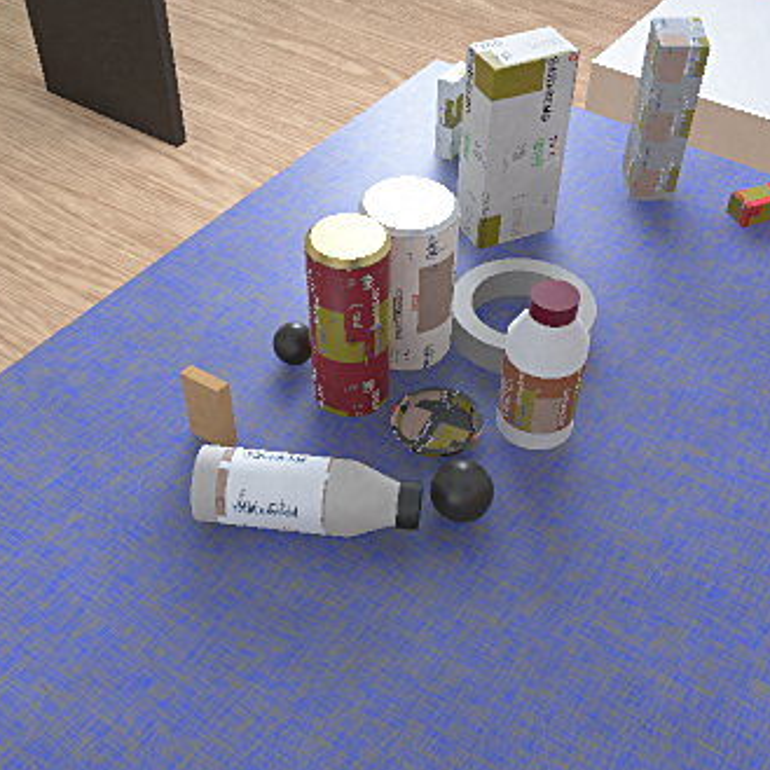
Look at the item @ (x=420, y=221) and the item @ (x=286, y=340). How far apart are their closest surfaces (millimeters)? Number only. 33
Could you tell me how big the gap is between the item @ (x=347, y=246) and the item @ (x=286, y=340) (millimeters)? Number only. 12
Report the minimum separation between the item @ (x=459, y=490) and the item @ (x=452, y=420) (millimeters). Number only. 23
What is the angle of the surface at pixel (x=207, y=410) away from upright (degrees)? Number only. 0
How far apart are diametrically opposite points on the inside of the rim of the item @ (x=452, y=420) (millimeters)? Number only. 54
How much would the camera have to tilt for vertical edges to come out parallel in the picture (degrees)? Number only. 44
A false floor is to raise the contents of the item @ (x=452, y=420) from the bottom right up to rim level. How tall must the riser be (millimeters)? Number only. 7
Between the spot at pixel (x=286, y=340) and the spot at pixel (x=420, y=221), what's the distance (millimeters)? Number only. 131
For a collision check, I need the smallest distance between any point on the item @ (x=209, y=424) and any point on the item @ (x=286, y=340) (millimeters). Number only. 71
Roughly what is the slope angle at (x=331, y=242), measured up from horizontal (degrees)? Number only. 1
